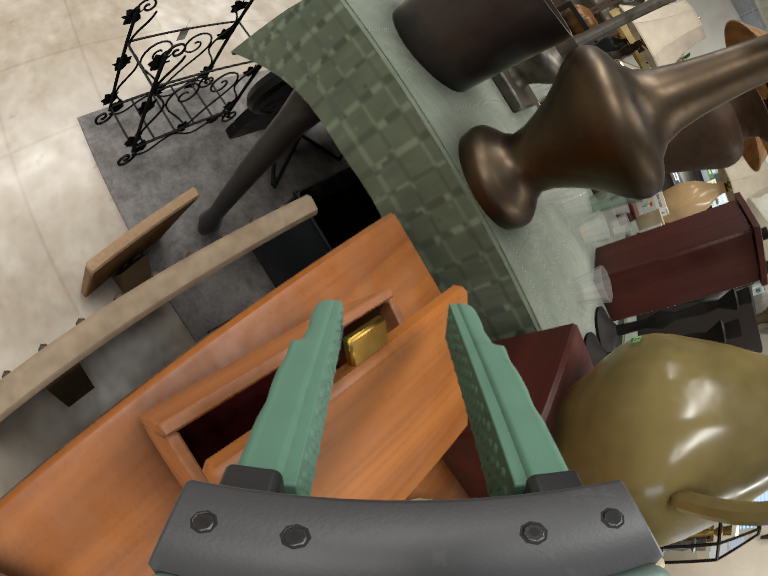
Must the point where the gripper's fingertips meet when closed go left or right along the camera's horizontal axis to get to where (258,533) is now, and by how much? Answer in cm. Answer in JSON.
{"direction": "left", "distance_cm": 2.4}

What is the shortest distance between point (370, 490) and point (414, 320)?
0.09 m

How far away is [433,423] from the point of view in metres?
0.22

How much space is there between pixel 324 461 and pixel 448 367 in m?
0.10

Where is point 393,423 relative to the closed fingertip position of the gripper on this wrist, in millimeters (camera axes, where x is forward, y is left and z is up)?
(13, 0, -52)

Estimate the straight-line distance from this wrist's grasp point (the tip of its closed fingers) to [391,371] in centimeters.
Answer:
2.4

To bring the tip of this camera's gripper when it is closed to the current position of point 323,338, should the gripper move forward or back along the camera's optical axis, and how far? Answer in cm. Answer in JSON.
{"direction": "back", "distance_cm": 3.6}

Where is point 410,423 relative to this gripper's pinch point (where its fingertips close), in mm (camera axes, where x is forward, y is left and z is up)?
(27, -9, -57)

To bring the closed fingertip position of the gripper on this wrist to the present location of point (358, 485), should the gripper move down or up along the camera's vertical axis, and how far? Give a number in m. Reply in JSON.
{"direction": "down", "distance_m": 0.080}

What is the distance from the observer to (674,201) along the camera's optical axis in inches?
62.75

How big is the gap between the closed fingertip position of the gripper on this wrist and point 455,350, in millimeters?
35

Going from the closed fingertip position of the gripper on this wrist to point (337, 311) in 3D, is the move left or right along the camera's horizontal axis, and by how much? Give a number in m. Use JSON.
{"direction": "left", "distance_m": 0.023}

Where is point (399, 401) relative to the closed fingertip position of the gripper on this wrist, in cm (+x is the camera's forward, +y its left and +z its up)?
(1.4, -0.3, -4.1)

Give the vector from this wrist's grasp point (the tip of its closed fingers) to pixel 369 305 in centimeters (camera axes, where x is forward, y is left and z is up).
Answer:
(7.8, 1.4, 0.3)

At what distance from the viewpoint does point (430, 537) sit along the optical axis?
50 mm

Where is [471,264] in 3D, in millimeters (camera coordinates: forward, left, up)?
(469, -108, 29)

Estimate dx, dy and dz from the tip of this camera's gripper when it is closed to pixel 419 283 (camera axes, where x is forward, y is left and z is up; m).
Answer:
(0.264, -0.035, 0.019)

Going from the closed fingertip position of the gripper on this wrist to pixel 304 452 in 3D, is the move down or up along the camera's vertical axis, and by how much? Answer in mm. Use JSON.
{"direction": "down", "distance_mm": 24}

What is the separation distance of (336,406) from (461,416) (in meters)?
0.13

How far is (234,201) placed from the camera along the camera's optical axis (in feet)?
2.63
